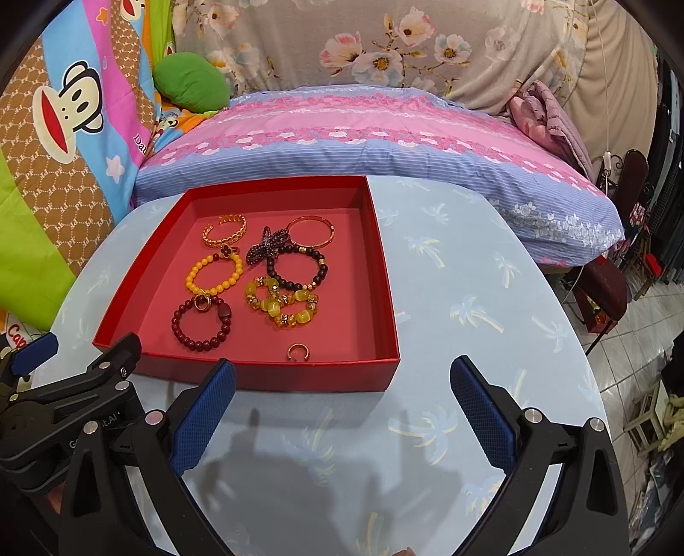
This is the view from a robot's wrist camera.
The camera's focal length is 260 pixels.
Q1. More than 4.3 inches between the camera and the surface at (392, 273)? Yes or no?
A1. Yes.

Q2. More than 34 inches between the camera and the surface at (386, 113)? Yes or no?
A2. No.

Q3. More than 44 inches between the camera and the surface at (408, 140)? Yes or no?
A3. No.

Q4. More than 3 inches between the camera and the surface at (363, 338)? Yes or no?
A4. Yes.

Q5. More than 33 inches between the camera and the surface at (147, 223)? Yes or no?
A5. No.

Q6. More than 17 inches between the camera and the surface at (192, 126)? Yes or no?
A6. Yes.

